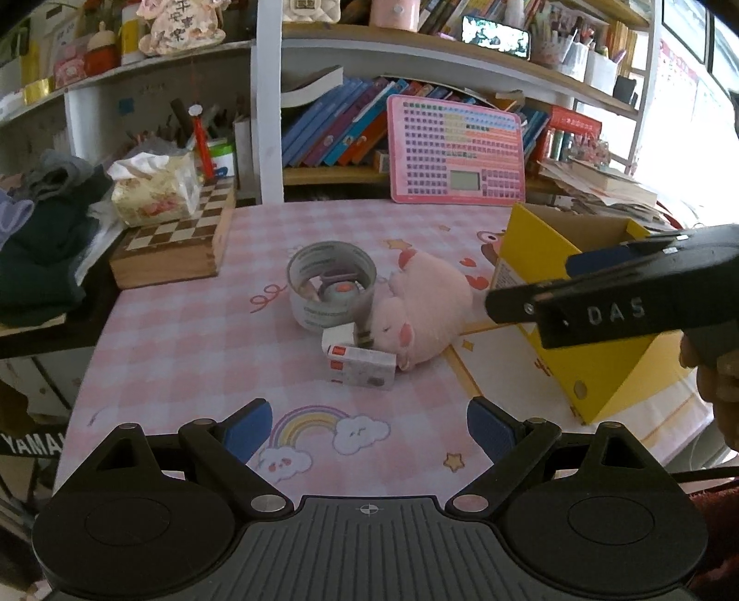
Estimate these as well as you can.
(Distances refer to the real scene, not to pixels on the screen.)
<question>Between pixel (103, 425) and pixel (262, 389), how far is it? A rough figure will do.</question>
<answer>6 inches</answer>
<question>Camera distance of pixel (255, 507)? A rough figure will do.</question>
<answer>2 inches</answer>
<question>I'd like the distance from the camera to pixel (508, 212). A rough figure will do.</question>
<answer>26 inches</answer>
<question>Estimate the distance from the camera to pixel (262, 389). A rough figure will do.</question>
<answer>11 inches</answer>
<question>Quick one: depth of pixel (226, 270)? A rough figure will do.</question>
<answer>16 inches</answer>
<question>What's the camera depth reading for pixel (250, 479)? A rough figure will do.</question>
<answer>3 inches</answer>
